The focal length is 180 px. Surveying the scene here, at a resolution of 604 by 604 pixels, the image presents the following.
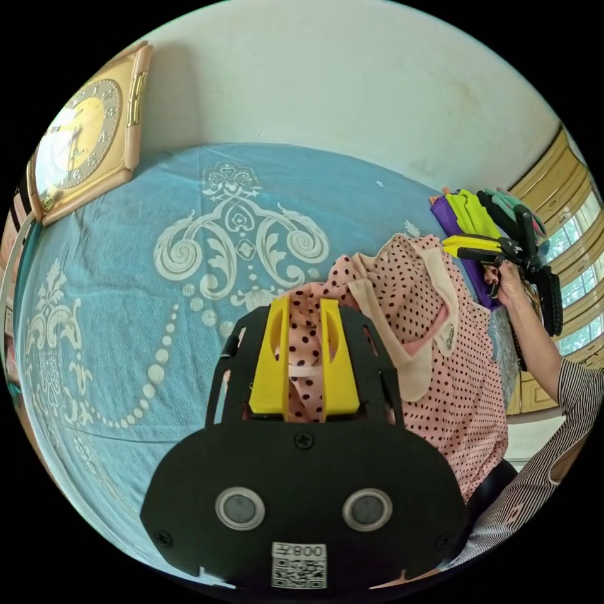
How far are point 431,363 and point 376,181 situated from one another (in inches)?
18.08

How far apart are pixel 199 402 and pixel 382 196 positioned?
523 mm

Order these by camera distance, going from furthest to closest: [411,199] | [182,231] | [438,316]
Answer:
[411,199] → [438,316] → [182,231]

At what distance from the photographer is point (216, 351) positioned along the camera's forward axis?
0.165 meters

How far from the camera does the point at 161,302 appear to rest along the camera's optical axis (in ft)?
0.530

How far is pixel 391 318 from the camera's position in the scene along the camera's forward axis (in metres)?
0.226

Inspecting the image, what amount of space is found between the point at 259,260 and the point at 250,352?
156 millimetres

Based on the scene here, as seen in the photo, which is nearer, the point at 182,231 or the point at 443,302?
the point at 182,231

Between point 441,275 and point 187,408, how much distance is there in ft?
1.508

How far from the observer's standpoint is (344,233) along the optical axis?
0.272 metres

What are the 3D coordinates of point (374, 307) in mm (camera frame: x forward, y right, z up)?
(219, 92, 0)

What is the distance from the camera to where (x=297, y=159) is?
315 mm

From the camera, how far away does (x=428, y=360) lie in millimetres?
229

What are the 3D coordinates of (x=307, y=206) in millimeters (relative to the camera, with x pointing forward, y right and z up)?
(269, 7, 170)

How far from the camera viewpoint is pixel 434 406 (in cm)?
21.3

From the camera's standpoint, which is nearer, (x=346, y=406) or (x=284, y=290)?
(x=346, y=406)

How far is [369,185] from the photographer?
36.1 cm

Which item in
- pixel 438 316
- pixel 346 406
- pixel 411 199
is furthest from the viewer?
pixel 411 199

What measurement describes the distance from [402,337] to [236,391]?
0.771 ft

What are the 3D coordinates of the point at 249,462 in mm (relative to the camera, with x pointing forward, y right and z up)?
(40, -17, -47)

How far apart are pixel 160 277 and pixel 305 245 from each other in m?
0.197

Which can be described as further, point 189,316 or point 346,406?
point 189,316

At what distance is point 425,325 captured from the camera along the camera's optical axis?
25.0 centimetres
